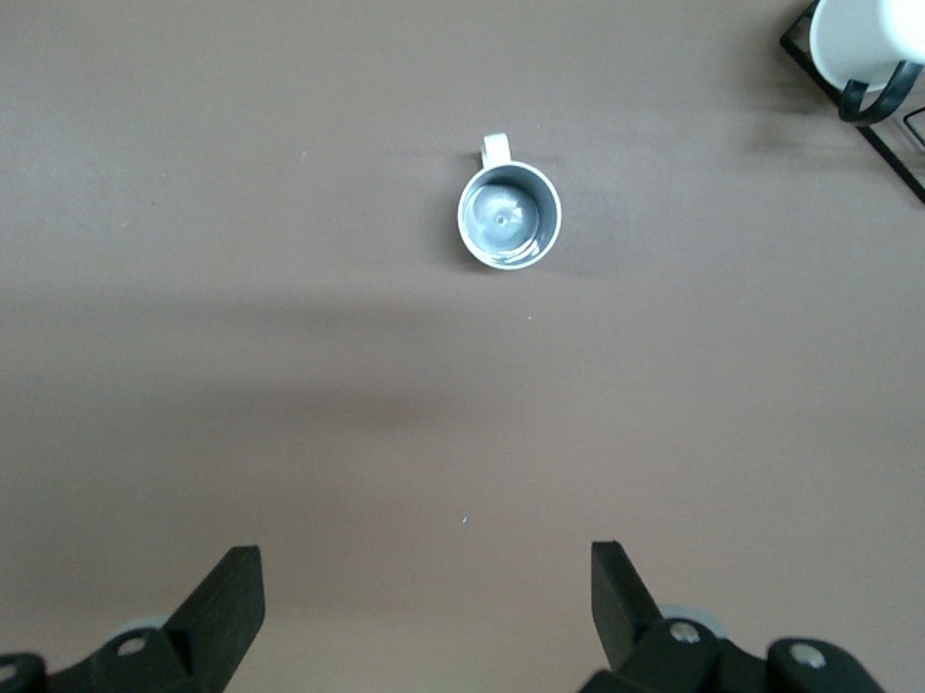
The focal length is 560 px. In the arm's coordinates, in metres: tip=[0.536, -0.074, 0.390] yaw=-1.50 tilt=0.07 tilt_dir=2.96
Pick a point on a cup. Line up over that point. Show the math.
Cup: at (509, 215)
Where the gripper would land: (457, 337)
Gap right in the image: about 0.050 m
Gap up in the image: about 0.117 m
Image right, in the arm's axes = (cos(yaw), sin(yaw)) = (cos(-1.50), sin(-1.50)) = (0.071, -0.997)
Image up, in the arm's axes = (-sin(yaw), cos(yaw)) = (0.997, 0.071)
Move = gap right * image right + gap up * image up = 0.050 * (0.071, -0.997) + 0.117 * (0.997, 0.071) = (0.120, -0.042) m
New position = tip + move = (0.536, -0.074) + (0.120, -0.042) = (0.656, -0.116) m
Length of the move = sqrt(0.120^2 + (-0.042)^2) = 0.127 m
Lined up before the move (within 0.02 m)? 0.127 >= 0.02, so no
